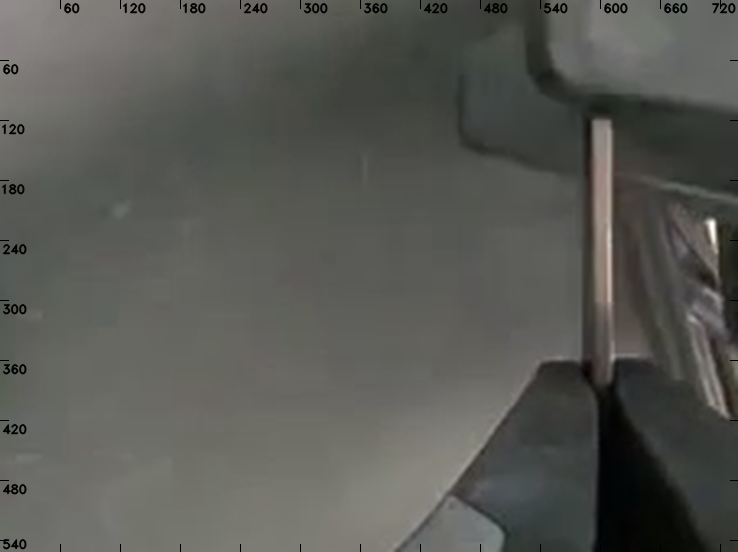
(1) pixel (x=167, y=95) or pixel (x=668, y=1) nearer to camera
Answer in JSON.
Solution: {"estimate": "pixel (x=668, y=1)"}
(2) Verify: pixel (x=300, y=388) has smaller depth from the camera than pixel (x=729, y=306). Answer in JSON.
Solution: {"estimate": false}
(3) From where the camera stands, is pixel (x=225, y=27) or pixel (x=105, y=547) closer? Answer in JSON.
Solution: {"estimate": "pixel (x=105, y=547)"}
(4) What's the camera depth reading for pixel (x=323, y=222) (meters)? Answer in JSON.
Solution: {"estimate_m": 0.305}
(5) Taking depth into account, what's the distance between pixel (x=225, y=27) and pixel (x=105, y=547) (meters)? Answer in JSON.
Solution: {"estimate_m": 0.134}
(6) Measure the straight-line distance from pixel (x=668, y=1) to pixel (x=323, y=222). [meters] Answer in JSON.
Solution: {"estimate_m": 0.220}
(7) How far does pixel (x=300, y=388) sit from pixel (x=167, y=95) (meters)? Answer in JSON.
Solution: {"estimate_m": 0.085}
